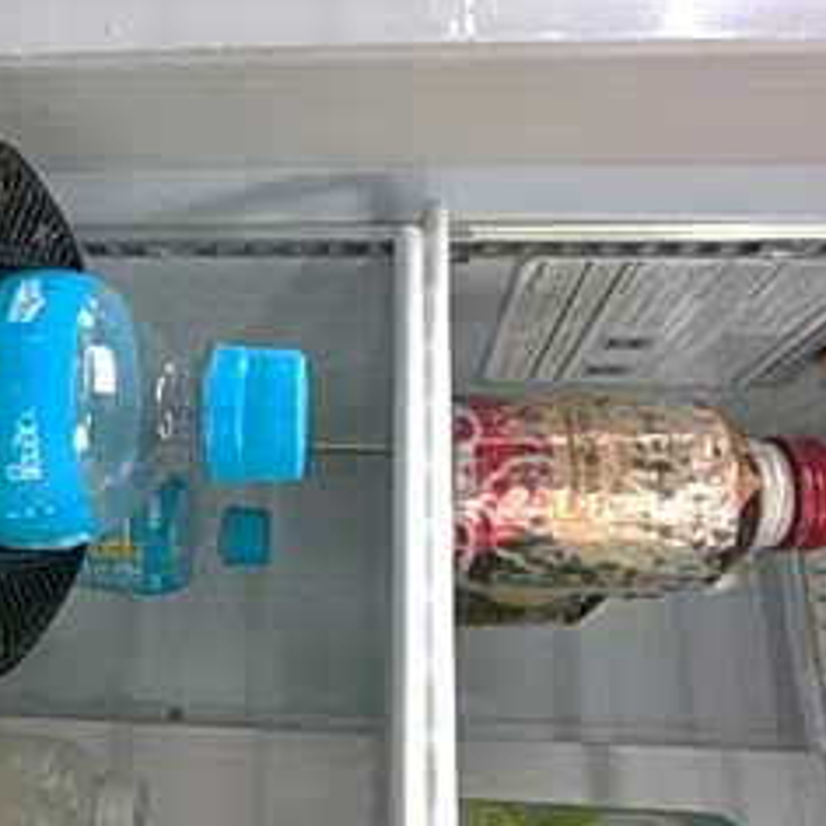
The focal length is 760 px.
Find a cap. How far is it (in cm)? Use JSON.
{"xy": [257, 390], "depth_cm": 17.4}
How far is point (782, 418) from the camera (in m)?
0.441
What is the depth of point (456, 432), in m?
0.236
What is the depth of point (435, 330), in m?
0.216
